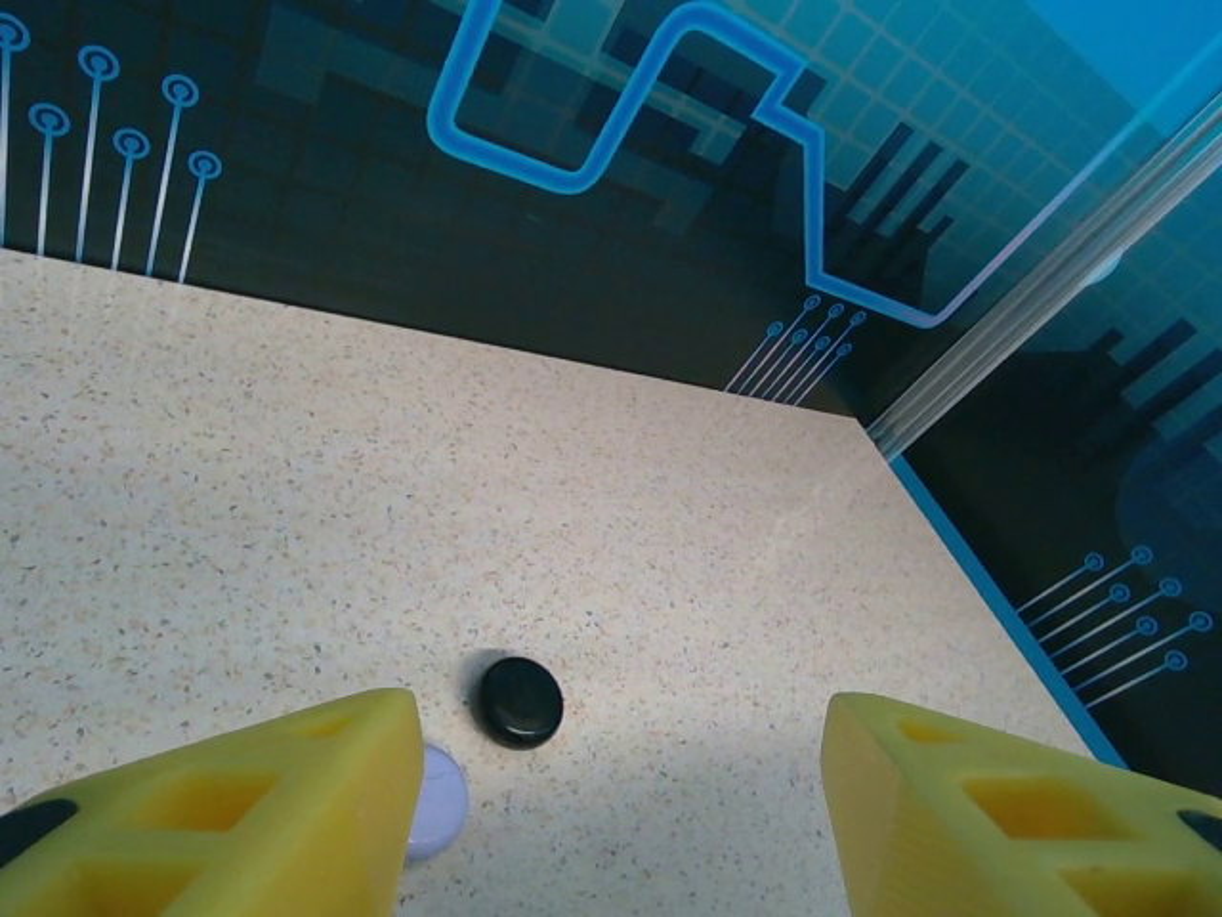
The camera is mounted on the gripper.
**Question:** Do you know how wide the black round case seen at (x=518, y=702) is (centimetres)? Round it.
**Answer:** 5 centimetres

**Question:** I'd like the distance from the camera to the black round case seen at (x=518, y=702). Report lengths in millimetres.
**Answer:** 381 millimetres

